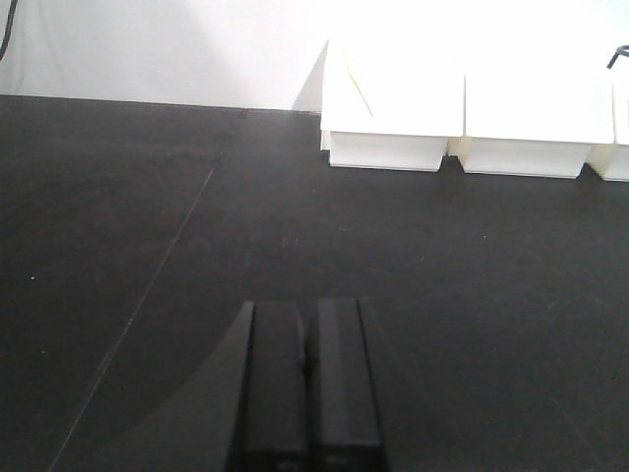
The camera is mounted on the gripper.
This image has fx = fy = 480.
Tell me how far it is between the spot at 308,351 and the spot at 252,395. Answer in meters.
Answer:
0.016 m
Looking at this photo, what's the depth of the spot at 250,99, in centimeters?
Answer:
75.9 cm
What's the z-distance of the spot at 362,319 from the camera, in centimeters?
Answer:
10.4 cm
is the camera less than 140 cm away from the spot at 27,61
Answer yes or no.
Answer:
yes
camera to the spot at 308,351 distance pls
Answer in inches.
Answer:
3.8 in
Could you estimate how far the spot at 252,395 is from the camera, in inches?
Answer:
3.3 in
